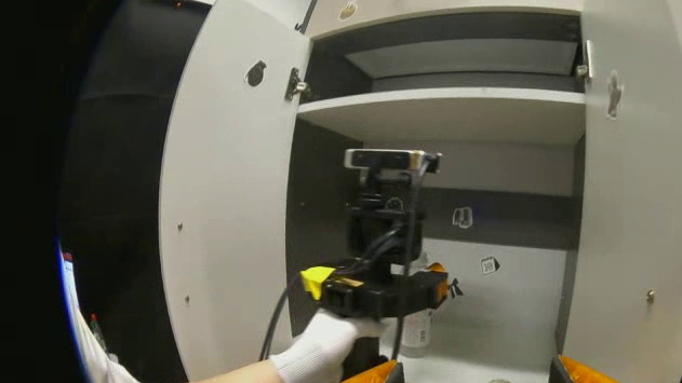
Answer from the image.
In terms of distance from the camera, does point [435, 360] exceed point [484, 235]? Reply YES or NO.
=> NO
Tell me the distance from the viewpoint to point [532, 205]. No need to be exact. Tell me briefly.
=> Estimated at 0.13 meters.
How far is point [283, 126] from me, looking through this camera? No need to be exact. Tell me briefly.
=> 0.14 meters from the camera.
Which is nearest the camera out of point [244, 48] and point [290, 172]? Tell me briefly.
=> Point [244, 48], it seems.
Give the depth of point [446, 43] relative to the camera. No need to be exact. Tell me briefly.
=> Approximately 0.12 meters.
